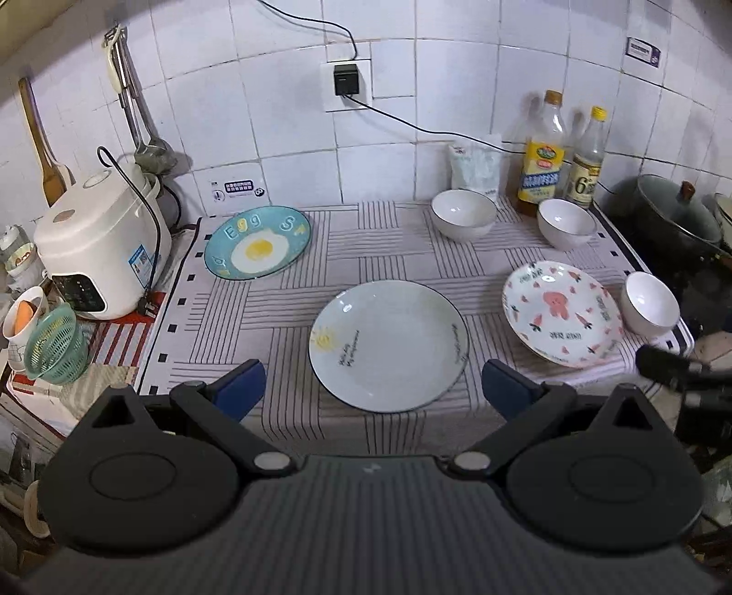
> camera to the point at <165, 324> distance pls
Depth: 490 mm.
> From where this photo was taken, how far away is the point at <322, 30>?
Looks like 422 mm.
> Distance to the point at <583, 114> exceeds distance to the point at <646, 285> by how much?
Around 103 mm, I think.
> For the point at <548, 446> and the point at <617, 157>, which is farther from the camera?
The point at <617, 157>.
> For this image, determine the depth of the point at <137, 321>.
I'd estimate 493 mm.
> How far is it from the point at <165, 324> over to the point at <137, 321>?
It comes to 66 mm.
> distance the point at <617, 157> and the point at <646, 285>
Around 380 mm, point to point.
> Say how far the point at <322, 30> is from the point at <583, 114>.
Roughly 536 mm in a straight line.
